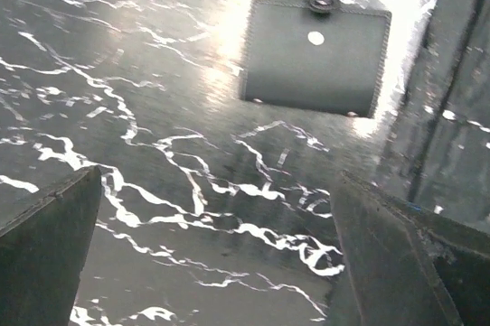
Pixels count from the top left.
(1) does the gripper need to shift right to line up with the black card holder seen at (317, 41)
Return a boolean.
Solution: true
